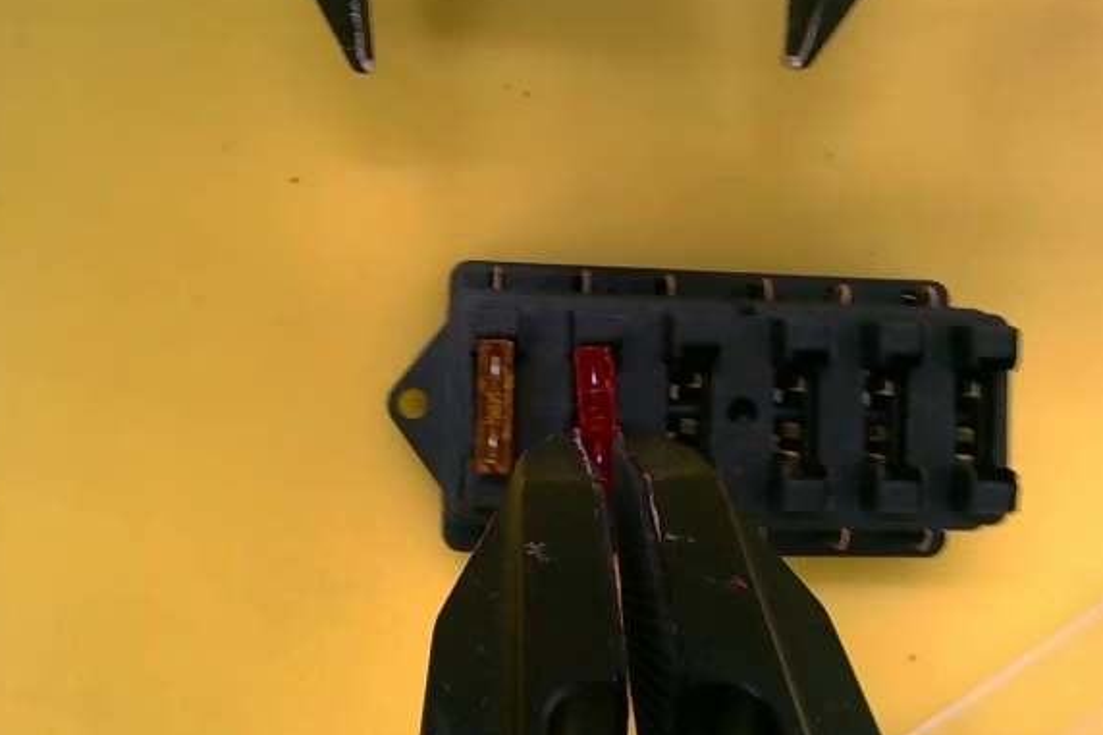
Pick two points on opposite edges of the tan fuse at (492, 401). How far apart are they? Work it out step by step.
Physical span ≈ 1.9 cm
Endpoints: (492, 340), (492, 475)
Span in the image = 475 - 340 = 135 px
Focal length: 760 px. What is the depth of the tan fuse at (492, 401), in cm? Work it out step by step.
Distance = focal length * physical span / span in the image = 760 * 1.9 / 135 = 10.7 cm
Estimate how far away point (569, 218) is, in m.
0.137
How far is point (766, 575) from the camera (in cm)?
6.8
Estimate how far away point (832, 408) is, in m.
0.113
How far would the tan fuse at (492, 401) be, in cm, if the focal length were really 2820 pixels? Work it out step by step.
Distance = focal length * physical span / span in the image = 2820 * 1.9 / 135 = 39.7 cm
